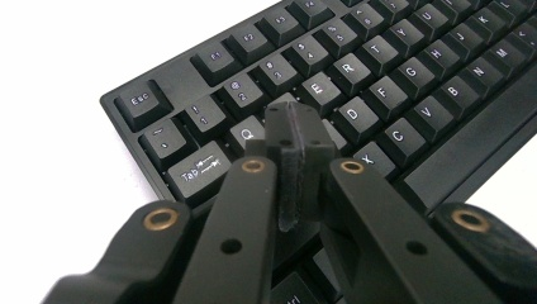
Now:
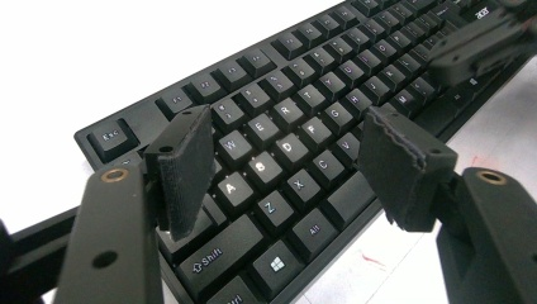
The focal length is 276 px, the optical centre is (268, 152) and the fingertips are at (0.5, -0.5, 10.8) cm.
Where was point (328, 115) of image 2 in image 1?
[403, 74]
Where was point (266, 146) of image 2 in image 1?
[325, 113]
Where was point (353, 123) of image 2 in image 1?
[435, 84]
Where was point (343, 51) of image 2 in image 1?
out of view
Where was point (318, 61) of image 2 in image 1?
[388, 6]
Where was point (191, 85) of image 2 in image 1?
[232, 38]
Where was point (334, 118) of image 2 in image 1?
[411, 78]
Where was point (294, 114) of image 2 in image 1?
[359, 73]
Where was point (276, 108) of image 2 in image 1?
[337, 65]
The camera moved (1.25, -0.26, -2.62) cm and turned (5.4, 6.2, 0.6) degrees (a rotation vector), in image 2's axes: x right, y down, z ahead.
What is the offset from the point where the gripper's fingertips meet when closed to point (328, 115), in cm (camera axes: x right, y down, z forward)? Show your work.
In image 1: (403, 74)
Lens distortion: small
With the camera's turn undone = (403, 74) rotated by (-5.4, -6.2, -0.6) degrees = (365, 103)
Shift in x = 365 - 328 = 37 px
Pixels from centre = 365 - 268 = 97 px
Depth = (focal length · move right - pixels from centre · move ahead) / shift = (276 · 1.25 - 97 · (-2.62)) / 37 = (345 - (-254.14)) / 37 = 599.14 / 37 = 16.2 cm
Right of the camera = (x - centre x) · depth / focal length = (328 - 268) · 16.2 / 276 = 3.5 cm
Down from the camera = (y - centre y) · depth / focal length = (115 - 152) · 16.2 / 276 = -2.2 cm
Offset = (right, down, depth) - fingertips = (3.5, -2.2, 16.2) - (0.5, -0.5, 10.8) = (3.0, -1.7, 5.4) cm
Between the fingers? no
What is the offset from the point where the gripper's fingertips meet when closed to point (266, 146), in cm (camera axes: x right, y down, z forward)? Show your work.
In image 1: (325, 113)
Lens distortion: small
With the camera's turn undone = (325, 113) rotated by (-5.4, -6.2, -0.6) degrees = (294, 139)
Shift in x = 294 - 266 = 28 px
Pixels from centre = 294 - 268 = 26 px
Depth = (focal length · move right - pixels from centre · move ahead) / shift = (276 · 1.25 - 26 · (-2.62)) / 28 = (345 - (-68.12)) / 28 = 413.12 / 28 = 14.8 cm
Right of the camera = (x - centre x) · depth / focal length = (266 - 268) · 14.8 / 276 = -0.1 cm
Down from the camera = (y - centre y) · depth / focal length = (146 - 152) · 14.8 / 276 = -0.3 cm
Offset = (right, down, depth) - fingertips = (-0.1, -0.3, 14.8) - (0.5, -0.5, 10.8) = (-0.6, 0.2, 4.0) cm
Between the fingers? no
